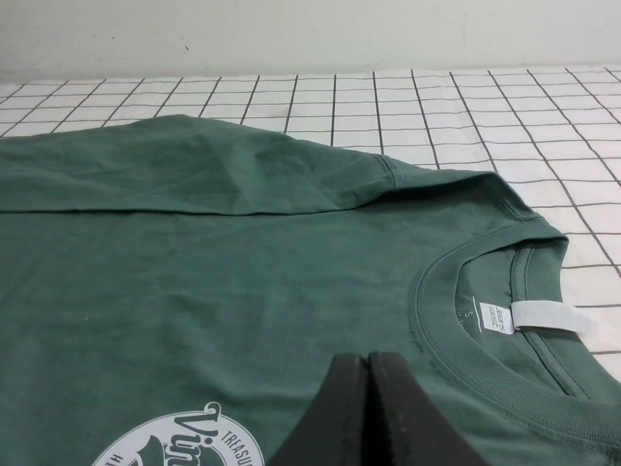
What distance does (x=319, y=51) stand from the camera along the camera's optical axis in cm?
73.9

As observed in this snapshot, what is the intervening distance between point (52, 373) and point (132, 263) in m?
0.10

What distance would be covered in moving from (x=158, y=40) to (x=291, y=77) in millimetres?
168

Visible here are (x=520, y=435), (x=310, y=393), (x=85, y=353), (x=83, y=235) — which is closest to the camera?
(x=520, y=435)

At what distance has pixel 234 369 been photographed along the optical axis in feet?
1.05

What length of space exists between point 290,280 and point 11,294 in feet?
0.58

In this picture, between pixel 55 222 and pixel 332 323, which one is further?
pixel 55 222

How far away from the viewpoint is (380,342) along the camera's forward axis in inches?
12.92

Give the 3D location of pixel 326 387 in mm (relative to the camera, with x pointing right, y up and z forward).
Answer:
(3, -26, 98)

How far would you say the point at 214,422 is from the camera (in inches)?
11.46

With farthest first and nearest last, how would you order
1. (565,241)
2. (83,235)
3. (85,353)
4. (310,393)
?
(83,235)
(565,241)
(85,353)
(310,393)

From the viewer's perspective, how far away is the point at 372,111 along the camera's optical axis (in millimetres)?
630

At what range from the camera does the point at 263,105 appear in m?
0.66

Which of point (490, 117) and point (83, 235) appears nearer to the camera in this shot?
point (83, 235)

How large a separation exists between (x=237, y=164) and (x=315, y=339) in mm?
209

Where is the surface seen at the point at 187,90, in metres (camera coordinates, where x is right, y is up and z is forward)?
(-0.145, 0.168, 0.709)

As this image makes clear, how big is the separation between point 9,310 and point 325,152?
26.0cm

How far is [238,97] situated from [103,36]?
7.77 inches

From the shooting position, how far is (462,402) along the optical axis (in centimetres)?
28.7

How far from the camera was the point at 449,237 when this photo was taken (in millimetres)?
415

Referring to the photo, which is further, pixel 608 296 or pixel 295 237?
pixel 295 237

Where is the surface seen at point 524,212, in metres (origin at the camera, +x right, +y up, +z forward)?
(0.156, 0.015, 0.420)

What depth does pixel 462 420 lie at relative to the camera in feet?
0.91
